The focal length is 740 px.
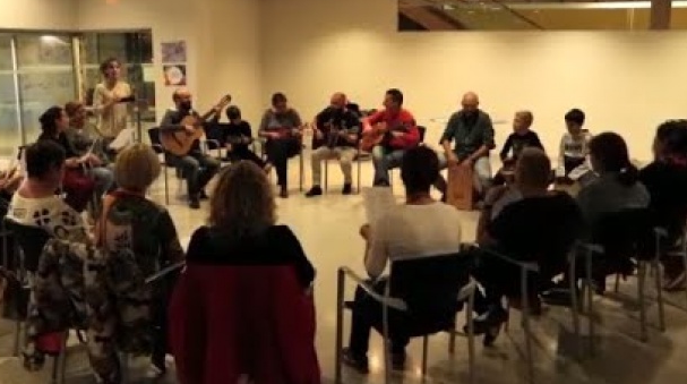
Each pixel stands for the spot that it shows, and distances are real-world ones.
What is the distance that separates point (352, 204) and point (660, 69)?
18.9 feet

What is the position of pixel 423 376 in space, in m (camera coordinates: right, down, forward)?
(0.36, 0.83, 3.34)

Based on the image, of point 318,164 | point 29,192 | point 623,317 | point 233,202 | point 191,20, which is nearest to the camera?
point 233,202

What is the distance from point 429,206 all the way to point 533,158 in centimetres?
60

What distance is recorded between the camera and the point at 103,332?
9.54 ft

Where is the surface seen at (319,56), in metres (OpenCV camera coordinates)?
(-0.37, -2.13, 11.62)

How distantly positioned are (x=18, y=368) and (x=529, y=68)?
9.05 metres

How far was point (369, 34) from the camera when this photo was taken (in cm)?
1132

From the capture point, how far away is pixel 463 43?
36.4 ft

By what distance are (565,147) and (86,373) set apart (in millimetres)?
4435

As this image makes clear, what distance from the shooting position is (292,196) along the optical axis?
300 inches

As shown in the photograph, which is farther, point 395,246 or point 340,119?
point 340,119

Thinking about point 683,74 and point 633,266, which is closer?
point 633,266

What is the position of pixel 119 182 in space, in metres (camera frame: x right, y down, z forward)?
(-0.94, -0.04, 3.09)

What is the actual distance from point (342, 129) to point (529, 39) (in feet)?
14.3

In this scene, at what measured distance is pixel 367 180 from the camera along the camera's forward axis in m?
8.69

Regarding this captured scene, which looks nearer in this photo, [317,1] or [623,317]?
[623,317]

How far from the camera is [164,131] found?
7229 mm

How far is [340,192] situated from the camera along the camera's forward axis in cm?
787

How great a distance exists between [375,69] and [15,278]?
852 cm

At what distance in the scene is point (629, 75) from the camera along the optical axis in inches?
419

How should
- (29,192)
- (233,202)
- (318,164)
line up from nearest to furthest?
(233,202) < (29,192) < (318,164)

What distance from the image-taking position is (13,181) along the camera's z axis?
464 centimetres
